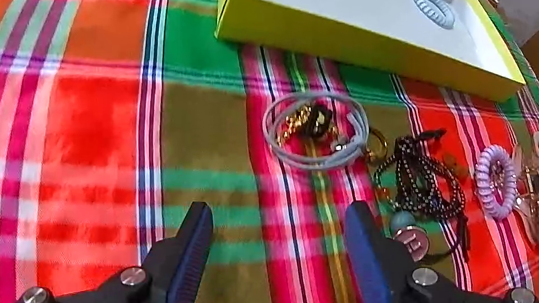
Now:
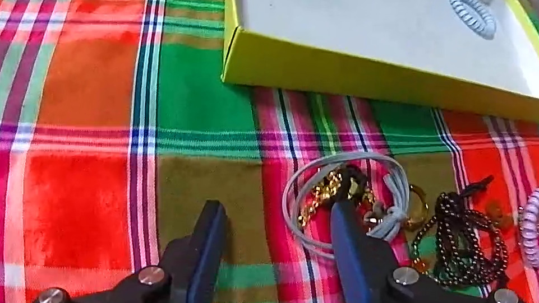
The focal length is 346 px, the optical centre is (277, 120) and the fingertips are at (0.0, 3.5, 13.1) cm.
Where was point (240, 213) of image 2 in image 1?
[228, 130]
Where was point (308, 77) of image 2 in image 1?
[288, 38]
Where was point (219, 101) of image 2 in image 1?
[212, 51]
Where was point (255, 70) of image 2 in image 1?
[244, 25]
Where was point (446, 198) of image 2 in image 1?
[403, 140]
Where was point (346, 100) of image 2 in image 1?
[316, 60]
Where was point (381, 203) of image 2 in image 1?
[344, 135]
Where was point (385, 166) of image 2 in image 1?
[348, 106]
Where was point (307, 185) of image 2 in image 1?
[282, 114]
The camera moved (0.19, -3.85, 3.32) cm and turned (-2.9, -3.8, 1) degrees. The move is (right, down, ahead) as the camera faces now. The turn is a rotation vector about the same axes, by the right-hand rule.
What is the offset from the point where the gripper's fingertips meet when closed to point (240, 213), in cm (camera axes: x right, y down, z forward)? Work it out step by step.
Same point in image 1: (228, 130)
Lens distortion: small
Corrected for the turn = (228, 130) rotated by (2.9, 3.8, -1) degrees = (251, 113)
Parallax in y = 113 - 213 = -100 px
Pixels from centre = 113 - 120 = -7 px
Depth = (focal length * move down - pixels from centre * move ahead) / parallax = (346 * (-3.85) - (-7) * 3.32) / (-100) = (-1332.1 - (-23.24)) / (-100) = -1308.86 / (-100) = 13.1 cm
Right of the camera = (x - centre x) * depth / focal length = (240 - 277) * 13.1 / 346 = -1.4 cm
Down from the camera = (y - centre y) * depth / focal length = (213 - 120) * 13.1 / 346 = 3.5 cm
From the fingertips = (right, down, depth) - fingertips = (-1.4, 3.5, 13.1) - (0.0, 3.5, 13.1) = (-1.4, 0.0, 0.0) cm
Between the fingers? yes
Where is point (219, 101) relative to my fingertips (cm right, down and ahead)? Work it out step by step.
Same point in image 1: (212, 51)
Lens distortion: small
Corrected for the turn = (212, 51) rotated by (2.9, 3.8, -1) degrees = (234, 34)
Parallax in y = 34 - 101 = -67 px
Pixels from centre = 34 - 120 = -86 px
Depth = (focal length * move down - pixels from centre * move ahead) / parallax = (346 * (-3.85) - (-86) * 3.32) / (-67) = (-1332.1 - (-285.52)) / (-67) = -1046.58 / (-67) = 15.6 cm
Right of the camera = (x - centre x) * depth / focal length = (219 - 277) * 15.6 / 346 = -2.6 cm
Down from the camera = (y - centre y) * depth / focal length = (101 - 120) * 15.6 / 346 = -0.9 cm
From the fingertips = (right, down, depth) - fingertips = (-2.6, -0.9, 15.6) - (0.0, 3.5, 13.1) = (-2.6, -4.4, 2.5) cm
Between the fingers? no
